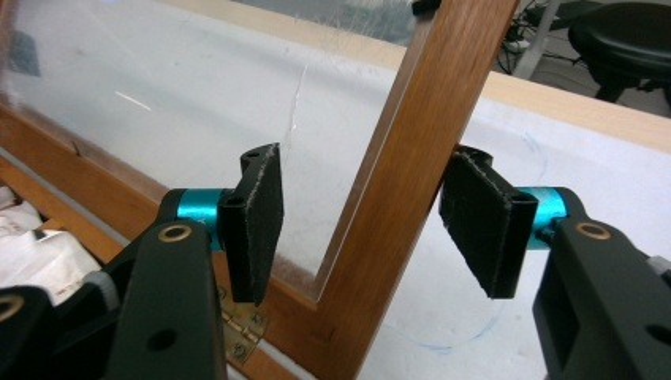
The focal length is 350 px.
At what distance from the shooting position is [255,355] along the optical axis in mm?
102

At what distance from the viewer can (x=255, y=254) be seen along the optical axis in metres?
0.08

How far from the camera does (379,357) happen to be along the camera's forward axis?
0.489ft

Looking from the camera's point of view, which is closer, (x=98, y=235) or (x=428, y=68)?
(x=428, y=68)

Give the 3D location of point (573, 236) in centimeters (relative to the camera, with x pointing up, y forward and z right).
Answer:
(-0.9, 6.5, 4.6)

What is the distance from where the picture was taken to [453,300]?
6.50 inches

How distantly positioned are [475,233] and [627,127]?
0.28 meters

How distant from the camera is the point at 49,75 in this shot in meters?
0.18

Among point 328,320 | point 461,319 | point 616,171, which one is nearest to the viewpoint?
point 328,320

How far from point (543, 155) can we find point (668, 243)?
0.260ft

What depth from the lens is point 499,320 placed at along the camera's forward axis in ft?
0.52

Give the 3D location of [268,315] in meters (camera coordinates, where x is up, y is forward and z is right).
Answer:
(-0.041, 0.111, -0.022)

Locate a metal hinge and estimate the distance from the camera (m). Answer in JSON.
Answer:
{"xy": [241, 328], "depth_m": 0.108}

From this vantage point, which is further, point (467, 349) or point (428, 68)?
point (467, 349)

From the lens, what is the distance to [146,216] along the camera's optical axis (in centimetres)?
13.4

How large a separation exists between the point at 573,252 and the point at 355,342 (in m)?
0.07

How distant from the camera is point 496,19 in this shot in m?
0.08

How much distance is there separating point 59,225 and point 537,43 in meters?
1.76
